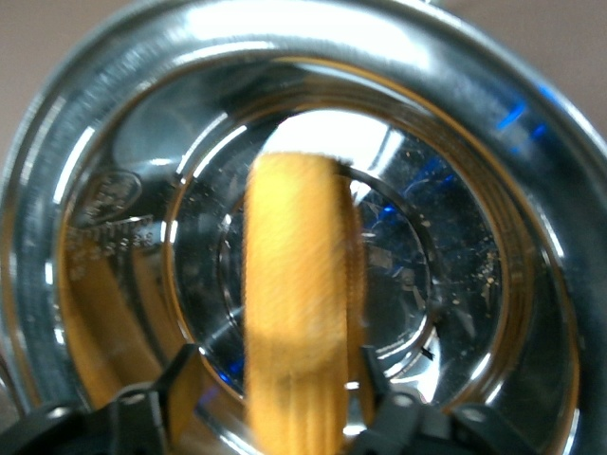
> Give a pixel on the corn, and its distance along the optical axis in inches. (Use 'not visible' if it's out of view.)
(277, 368), 5.6 inches
> From the camera, how far is the point at (298, 379), in inches?
Approximately 5.5 inches
> Given 10 inches, is the point at (322, 202) nearer the camera than that? Answer yes or no.
Yes
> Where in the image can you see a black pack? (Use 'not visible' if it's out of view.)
not visible
